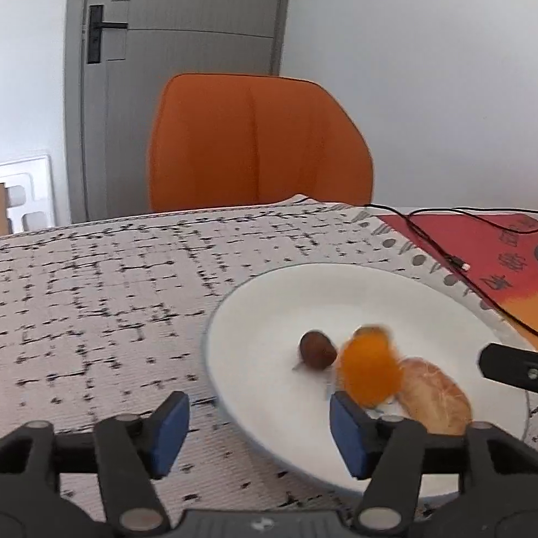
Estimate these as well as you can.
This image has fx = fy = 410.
Any idea how wide the small brown fruit at x=316, y=348 is?
22 millimetres
What is the direct line distance between the plate at x=411, y=312 and the small brown fruit at x=316, y=348?
(A) 95 millimetres
(B) 63 millimetres
(C) 27 millimetres
(D) 41 millimetres
(A) 95 millimetres
Is the peeled fruit at x=434, y=395 nearer to the camera than the plate, or the other way round?
(A) the plate
(B) the peeled fruit
(B) the peeled fruit
